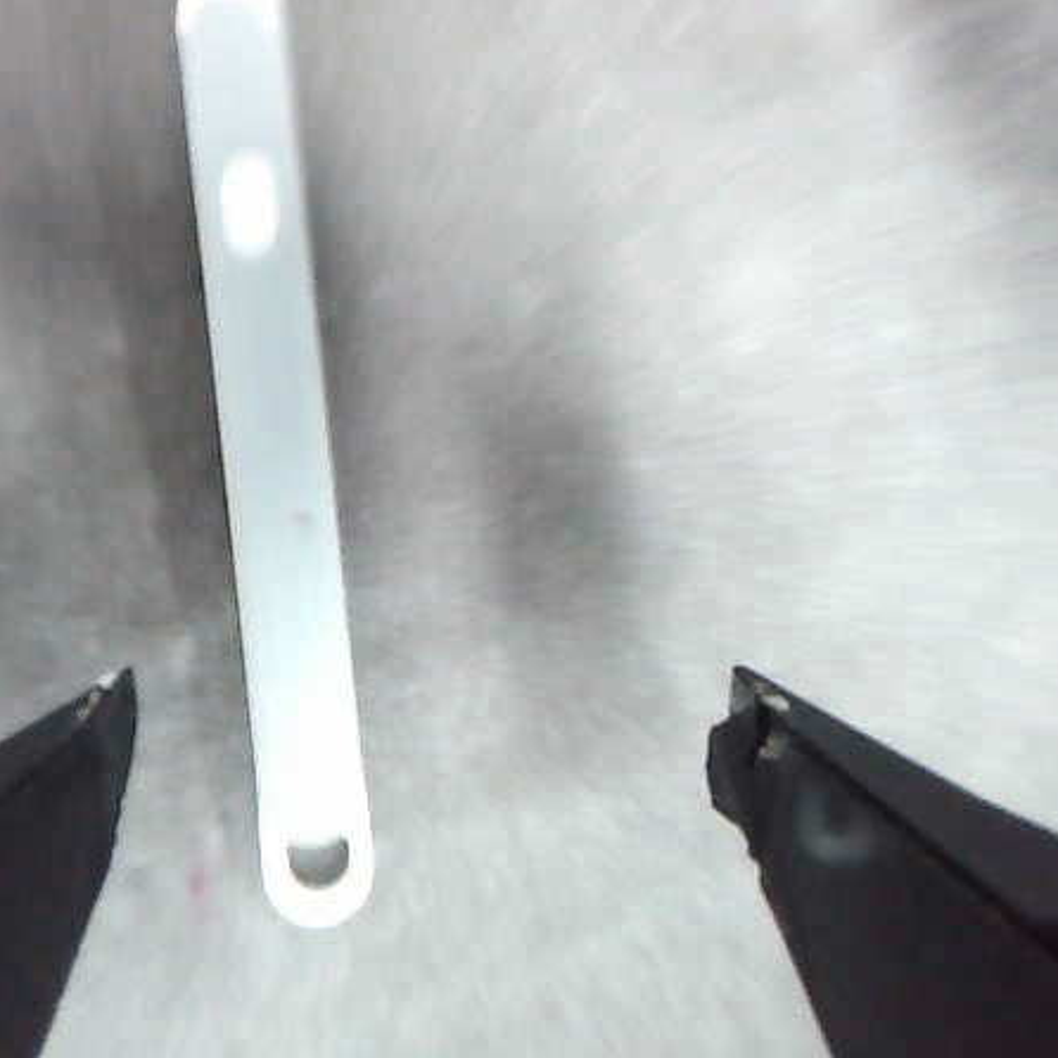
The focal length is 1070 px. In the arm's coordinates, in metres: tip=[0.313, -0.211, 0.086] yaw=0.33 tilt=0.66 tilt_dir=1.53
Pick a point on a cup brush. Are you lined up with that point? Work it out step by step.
Cup brush: pixel (276, 466)
Spot straight below the gripper: (331, 756)
Offset right in the image ≈ -0.013 m
Offset up in the image ≈ 0.049 m
Image right, in the arm's axes = (cos(yaw), sin(yaw)) = (cos(0.33), sin(0.33)) = (0.946, 0.324)
Image up, in the arm's axes = (-sin(yaw), cos(yaw)) = (-0.324, 0.946)
Move = offset right × image right + offset up × image up = -0.013 × (0.946, 0.324) + 0.049 × (-0.324, 0.946) = (-0.028, 0.042) m
New position = tip + move = (0.313, -0.211) + (-0.028, 0.042) = (0.285, -0.169) m
Distance to move = √((-0.028)² + 0.042²) = 0.050 m
Lined up (within 0.02 m)? 0.050 ≥ 0.02, so no
